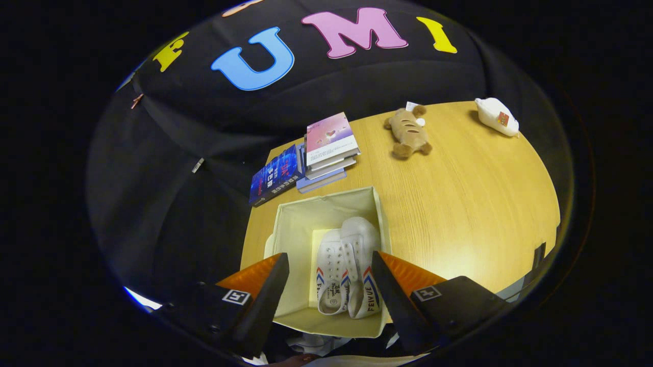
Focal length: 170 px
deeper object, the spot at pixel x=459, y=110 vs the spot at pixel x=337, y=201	the spot at pixel x=459, y=110
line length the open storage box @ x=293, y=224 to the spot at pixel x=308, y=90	616 millimetres
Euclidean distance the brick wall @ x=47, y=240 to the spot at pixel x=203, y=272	not visible
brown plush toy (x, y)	x=408, y=133
